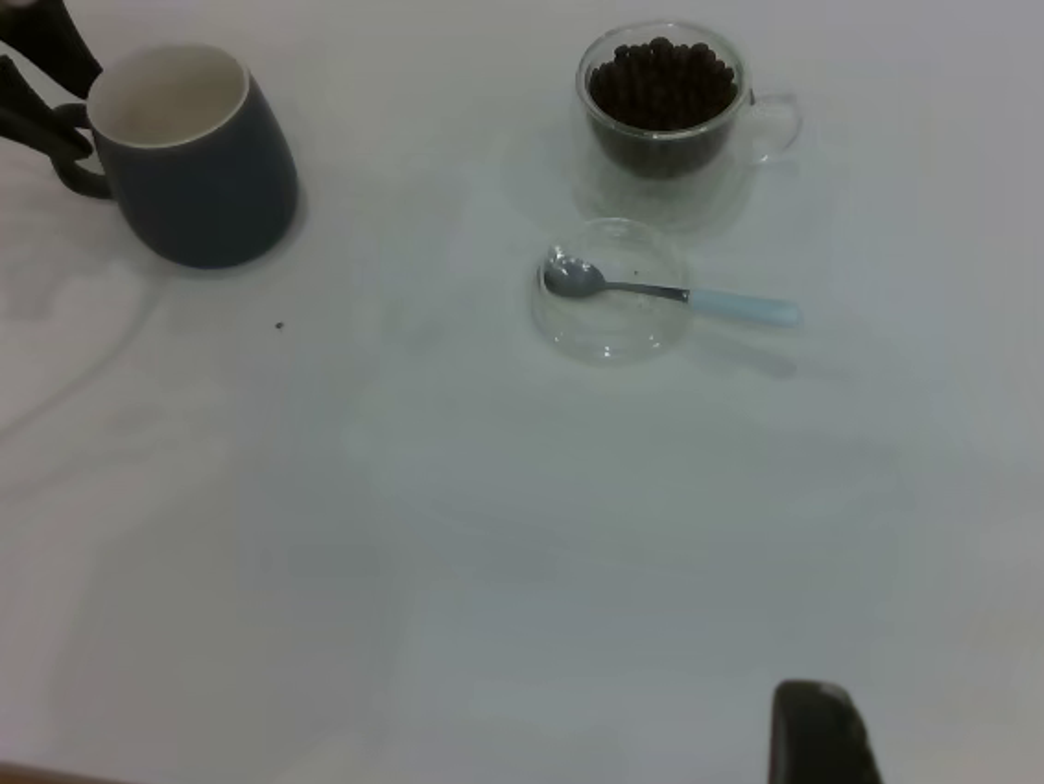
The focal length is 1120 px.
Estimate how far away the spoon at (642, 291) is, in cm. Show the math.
True size ≈ 13.3 cm
Opposite edges: (543, 269), (791, 326)
Size in the image = √((791 − 543)² + (326 − 269)²) = 254 px
Distance = focal length × true size / size in the image = 1120 × 13.3 / 254 = 58.6 cm
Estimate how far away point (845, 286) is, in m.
0.585
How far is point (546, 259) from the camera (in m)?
0.597
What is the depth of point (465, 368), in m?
0.565
